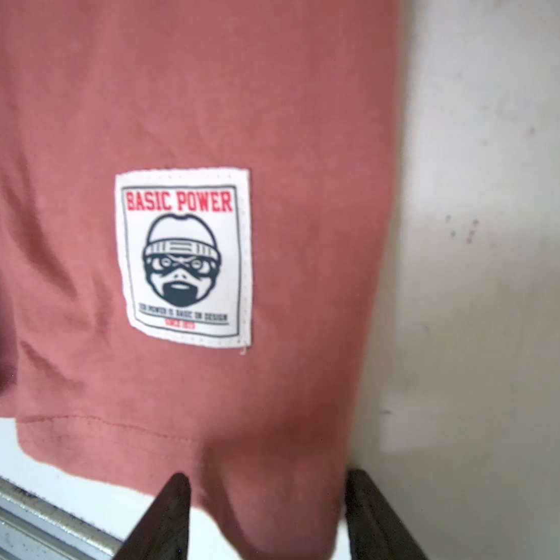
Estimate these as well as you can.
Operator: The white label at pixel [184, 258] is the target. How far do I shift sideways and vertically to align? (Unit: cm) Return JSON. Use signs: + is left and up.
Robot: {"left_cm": 2.0, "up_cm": 5.7}
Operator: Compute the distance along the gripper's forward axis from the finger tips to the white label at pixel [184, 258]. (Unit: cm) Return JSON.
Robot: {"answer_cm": 2.1}
